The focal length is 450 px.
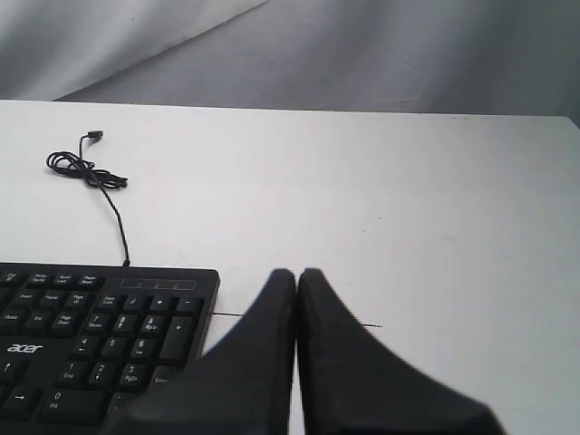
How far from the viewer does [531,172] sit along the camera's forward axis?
0.525 meters

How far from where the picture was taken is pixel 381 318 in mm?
344

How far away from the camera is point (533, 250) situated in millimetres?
409

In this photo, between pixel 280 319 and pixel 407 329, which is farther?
pixel 407 329

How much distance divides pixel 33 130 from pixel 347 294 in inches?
20.32

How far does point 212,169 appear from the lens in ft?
1.755

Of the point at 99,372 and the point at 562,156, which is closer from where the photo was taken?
the point at 99,372

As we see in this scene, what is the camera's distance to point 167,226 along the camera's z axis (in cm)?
44.1

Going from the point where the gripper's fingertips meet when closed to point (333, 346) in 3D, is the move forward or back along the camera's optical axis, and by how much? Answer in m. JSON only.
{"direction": "back", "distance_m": 0.044}

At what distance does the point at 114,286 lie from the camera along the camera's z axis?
13.46 inches

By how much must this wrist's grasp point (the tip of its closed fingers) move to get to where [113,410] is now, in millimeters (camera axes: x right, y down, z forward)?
(-101, 86, 135)

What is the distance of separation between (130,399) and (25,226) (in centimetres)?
26.2

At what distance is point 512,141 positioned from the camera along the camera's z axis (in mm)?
592

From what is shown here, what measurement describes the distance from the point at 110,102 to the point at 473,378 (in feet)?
3.070

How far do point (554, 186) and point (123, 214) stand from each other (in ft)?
1.528

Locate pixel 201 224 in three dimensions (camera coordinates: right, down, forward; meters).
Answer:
(-0.087, 0.025, 0.444)

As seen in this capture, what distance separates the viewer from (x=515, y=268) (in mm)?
389

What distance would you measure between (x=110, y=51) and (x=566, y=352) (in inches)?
37.12

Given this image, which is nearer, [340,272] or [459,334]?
[459,334]

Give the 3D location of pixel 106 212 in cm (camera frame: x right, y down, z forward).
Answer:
(-18.8, 1.4, 46.2)

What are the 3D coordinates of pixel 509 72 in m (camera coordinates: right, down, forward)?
(0.414, -0.239, 0.849)

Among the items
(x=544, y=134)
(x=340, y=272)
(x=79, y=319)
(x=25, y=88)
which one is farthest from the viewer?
(x=25, y=88)

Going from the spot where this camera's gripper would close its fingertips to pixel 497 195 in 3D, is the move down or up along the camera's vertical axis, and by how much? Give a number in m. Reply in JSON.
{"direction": "up", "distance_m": 0.038}

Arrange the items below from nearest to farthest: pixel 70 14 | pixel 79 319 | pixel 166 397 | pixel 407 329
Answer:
pixel 166 397, pixel 79 319, pixel 407 329, pixel 70 14

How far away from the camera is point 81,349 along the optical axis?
0.955 ft

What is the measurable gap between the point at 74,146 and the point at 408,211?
430 mm

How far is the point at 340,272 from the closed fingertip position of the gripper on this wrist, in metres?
0.270
